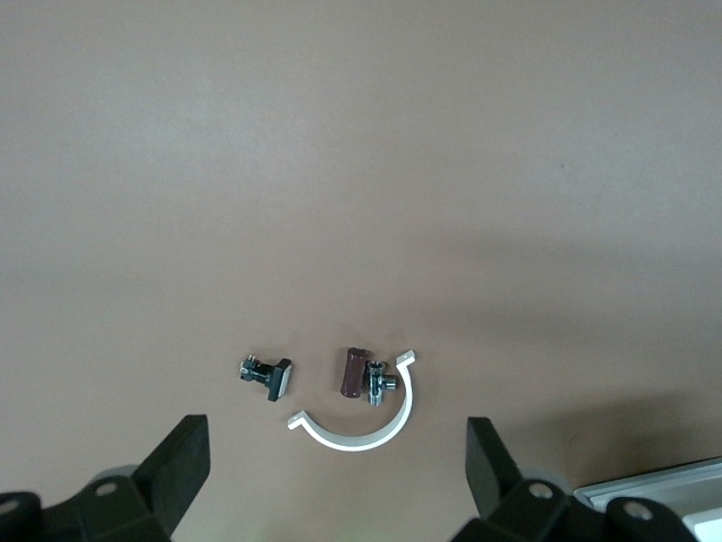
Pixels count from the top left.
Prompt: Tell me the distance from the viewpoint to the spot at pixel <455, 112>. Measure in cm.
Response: 53.3

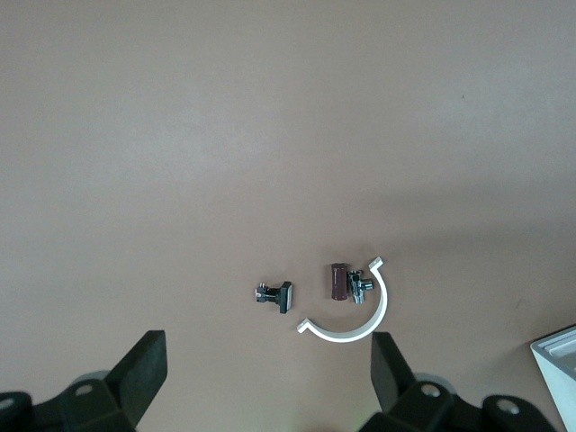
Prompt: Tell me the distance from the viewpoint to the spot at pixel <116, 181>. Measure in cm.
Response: 62.9

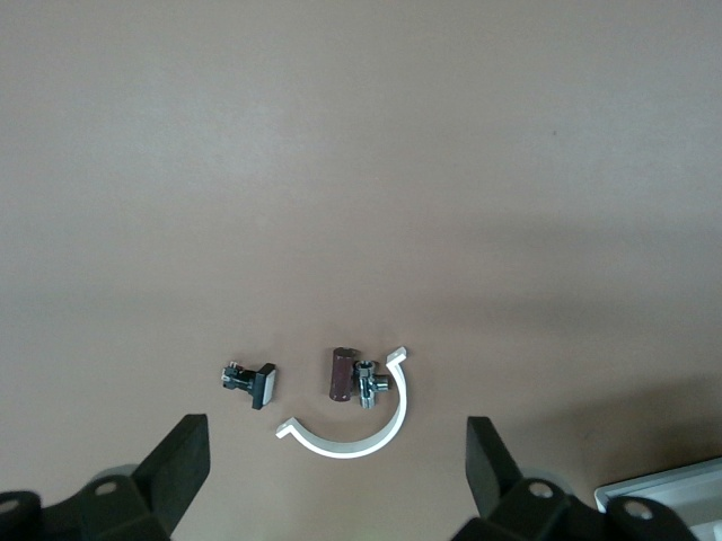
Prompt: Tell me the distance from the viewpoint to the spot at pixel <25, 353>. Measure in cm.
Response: 57.3

